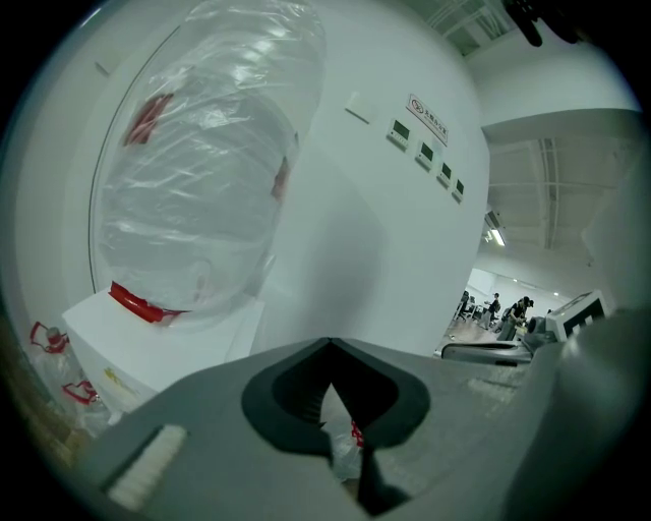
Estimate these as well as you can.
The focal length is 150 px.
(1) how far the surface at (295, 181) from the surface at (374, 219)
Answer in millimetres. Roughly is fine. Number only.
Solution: 238
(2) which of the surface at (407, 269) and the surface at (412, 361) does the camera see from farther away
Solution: surface at (407, 269)
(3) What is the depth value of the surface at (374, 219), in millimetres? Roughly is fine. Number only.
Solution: 421
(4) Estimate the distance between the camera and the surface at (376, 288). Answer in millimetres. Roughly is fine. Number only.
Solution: 473
